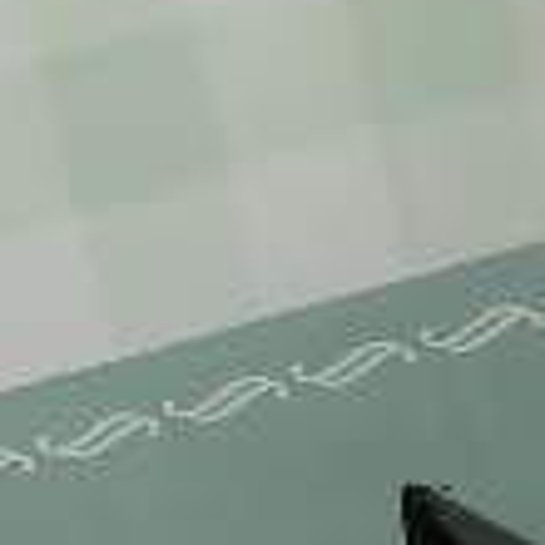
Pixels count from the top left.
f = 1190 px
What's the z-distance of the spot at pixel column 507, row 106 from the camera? ~306 millimeters
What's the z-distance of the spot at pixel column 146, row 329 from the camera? ~305 millimeters
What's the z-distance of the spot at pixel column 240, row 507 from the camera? ~316 millimeters
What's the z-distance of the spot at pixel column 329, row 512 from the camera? ~319 millimeters
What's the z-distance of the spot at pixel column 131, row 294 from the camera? ~303 millimeters
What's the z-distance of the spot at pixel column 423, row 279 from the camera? ~312 millimeters
